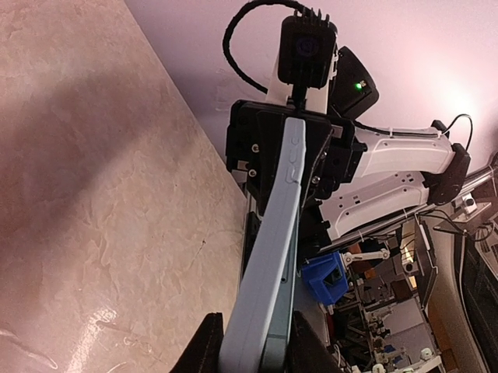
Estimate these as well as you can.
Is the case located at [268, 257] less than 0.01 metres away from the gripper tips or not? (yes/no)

No

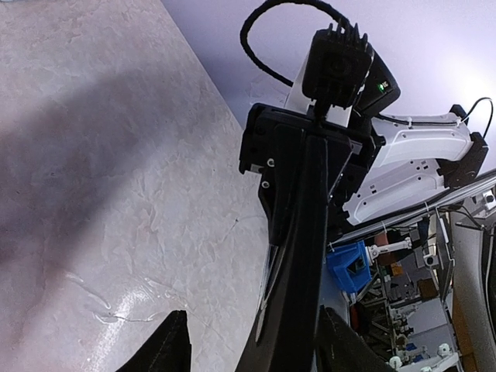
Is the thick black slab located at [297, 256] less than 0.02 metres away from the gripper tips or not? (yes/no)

No

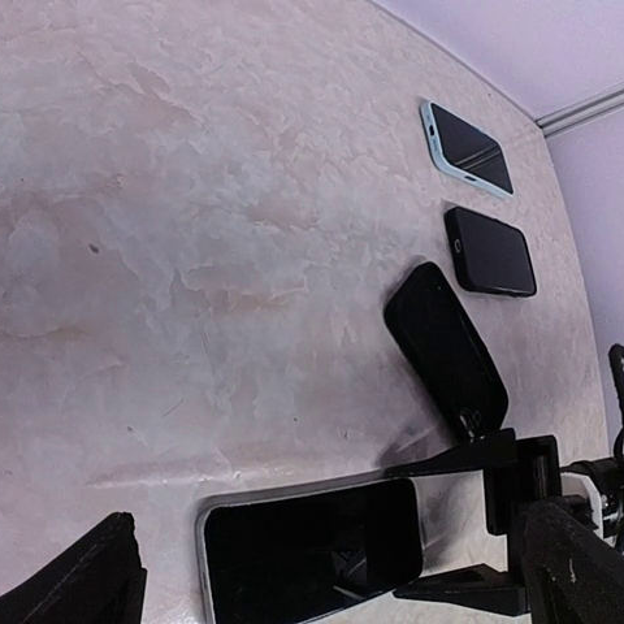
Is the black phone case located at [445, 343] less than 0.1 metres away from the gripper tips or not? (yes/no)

No

